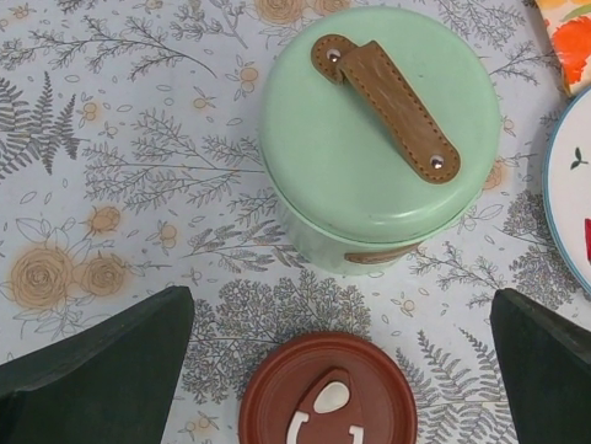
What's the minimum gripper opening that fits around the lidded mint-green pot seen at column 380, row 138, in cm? 10.4 cm
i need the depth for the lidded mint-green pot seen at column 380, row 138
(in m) 0.221 m
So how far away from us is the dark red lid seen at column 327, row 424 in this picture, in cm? 33.1 cm
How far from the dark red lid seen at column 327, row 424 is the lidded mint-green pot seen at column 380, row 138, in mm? 197 mm
